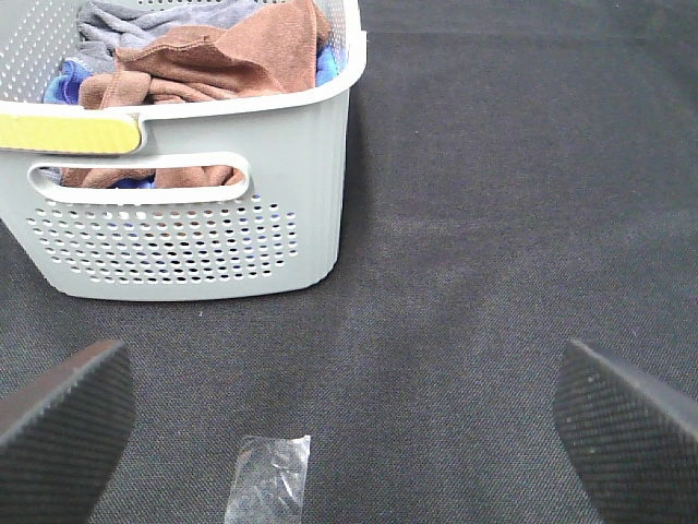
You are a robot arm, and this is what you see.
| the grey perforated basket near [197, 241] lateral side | left |
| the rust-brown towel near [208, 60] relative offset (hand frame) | left by 4 inches, up by 2 inches and forward by 14 inches |
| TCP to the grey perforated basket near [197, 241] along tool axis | 9 inches |
